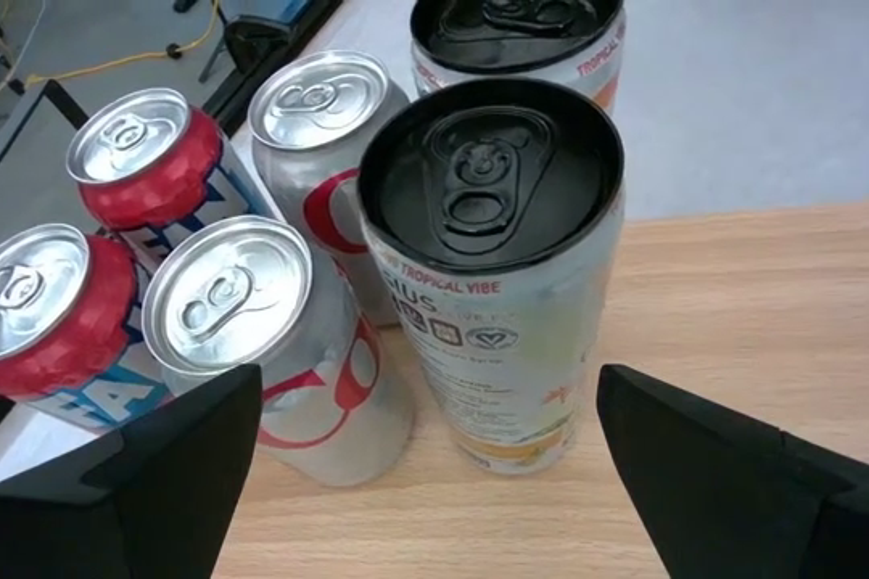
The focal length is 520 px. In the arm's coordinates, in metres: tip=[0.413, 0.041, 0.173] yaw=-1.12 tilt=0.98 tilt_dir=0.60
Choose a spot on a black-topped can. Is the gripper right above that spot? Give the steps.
Black-topped can: at (490, 274)
Going straight down, the gripper lands at: (472, 518)
Error right in the picture ≈ 0.016 m
Error up in the picture ≈ 0.010 m
Picture right, in the arm's axes = (cos(yaw), sin(yaw)) = (cos(-1.12), sin(-1.12)) = (0.436, -0.900)
Picture up, in the arm's axes = (-sin(yaw), cos(yaw)) = (0.900, 0.436)
Move = error right × picture right + error up × picture up = 0.016 × (0.436, -0.900) + 0.010 × (0.900, 0.436) = (0.016, -0.010) m
Goal = tip + move = (0.413, 0.041) + (0.016, -0.010) = (0.429, 0.031) m
Distance to move = √(0.016² + (-0.010)²) = 0.019 m
Lined up (within 0.02 m)? 0.019 < 0.02, so yes
